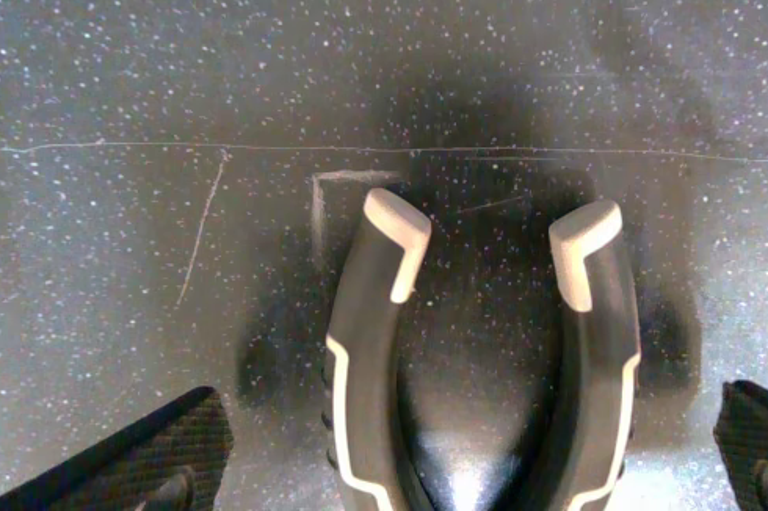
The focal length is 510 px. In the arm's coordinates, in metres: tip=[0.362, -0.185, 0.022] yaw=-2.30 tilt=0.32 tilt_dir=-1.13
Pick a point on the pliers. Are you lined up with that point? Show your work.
Pliers: pixel (574, 472)
Going straight down, the gripper lands at: (459, 396)
Error right in the picture ≈ 0.020 m
Error up in the picture ≈ -0.008 m
Picture right, in the arm's axes = (cos(yaw), sin(yaw)) = (cos(-2.30), sin(-2.30)) = (-0.666, -0.746)
Picture up, in the arm's axes = (-sin(yaw), cos(yaw)) = (0.746, -0.666)
Move = error right · picture right + error up · picture up = 0.020 · (-0.666, -0.746) + (-0.008) · (0.746, -0.666) = (-0.019, -0.010) m
New position = tip + move = (0.362, -0.185) + (-0.019, -0.010) = (0.343, -0.195) m
Distance to move = √((-0.019)² + (-0.010)²) = 0.021 m
Lined up (within 0.02 m)? 0.021 ≥ 0.02, so no
